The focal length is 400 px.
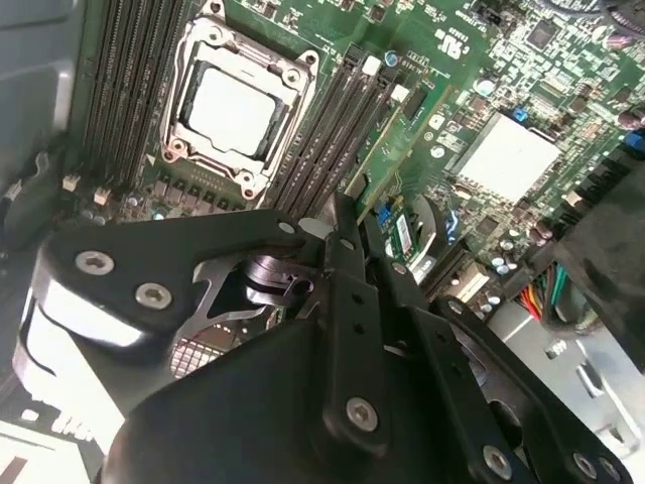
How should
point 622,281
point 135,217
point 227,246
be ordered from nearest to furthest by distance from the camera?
1. point 227,246
2. point 622,281
3. point 135,217

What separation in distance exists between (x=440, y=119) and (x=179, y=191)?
173 mm

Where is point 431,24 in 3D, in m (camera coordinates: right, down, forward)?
(0.059, -0.114, 0.211)

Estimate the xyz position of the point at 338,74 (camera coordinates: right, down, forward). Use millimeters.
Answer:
(10, -93, 224)

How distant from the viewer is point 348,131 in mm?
243

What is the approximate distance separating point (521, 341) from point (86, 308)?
288mm

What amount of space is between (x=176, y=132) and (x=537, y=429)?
0.233 metres

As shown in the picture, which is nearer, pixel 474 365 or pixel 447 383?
pixel 447 383

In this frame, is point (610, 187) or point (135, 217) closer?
point (610, 187)

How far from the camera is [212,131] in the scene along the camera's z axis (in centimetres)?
24.2

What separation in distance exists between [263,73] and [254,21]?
2.6 centimetres

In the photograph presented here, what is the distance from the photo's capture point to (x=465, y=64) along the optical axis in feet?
0.723

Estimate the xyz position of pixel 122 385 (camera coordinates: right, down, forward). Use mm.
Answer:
(-34, 25, 68)

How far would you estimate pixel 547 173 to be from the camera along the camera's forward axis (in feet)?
0.830

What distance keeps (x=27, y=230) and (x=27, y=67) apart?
11.0 centimetres

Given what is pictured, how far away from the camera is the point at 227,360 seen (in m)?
0.073

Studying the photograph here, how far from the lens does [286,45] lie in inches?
8.67

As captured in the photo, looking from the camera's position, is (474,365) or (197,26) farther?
(197,26)

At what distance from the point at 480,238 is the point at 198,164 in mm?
201

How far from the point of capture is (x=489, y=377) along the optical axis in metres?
0.106

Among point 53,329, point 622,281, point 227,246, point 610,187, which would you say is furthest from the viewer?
point 610,187

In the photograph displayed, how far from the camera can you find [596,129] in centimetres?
23.6

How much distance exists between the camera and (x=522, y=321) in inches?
11.28
